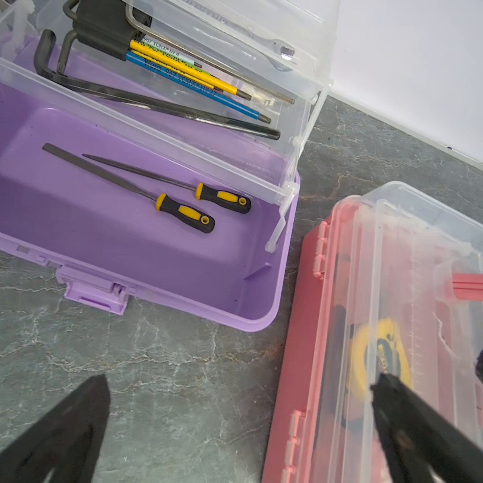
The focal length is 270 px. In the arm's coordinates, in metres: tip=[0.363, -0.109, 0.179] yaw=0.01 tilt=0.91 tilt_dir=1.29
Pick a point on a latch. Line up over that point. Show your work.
Latch: at (77, 279)
Spot straight below the gripper: (171, 370)
Error right in the picture ≈ -0.073 m
Error up in the picture ≈ 0.054 m
Picture right, in the arm's axes = (cos(yaw), sin(yaw)) = (cos(0.01), sin(0.01)) = (1.000, 0.010)
Picture up, in the arm's axes = (-sin(yaw), cos(yaw)) = (-0.010, 1.000)
Move = error right × picture right + error up × picture up = -0.073 × (1.000, 0.010) + 0.054 × (-0.010, 1.000) = (-0.074, 0.053) m
Goal = tip + move = (0.363, -0.109) + (-0.074, 0.053) = (0.289, -0.056) m
Distance to move = √((-0.074)² + 0.053²) = 0.091 m
Lined up already (within 0.02 m)? 0.091 ≥ 0.02, so no
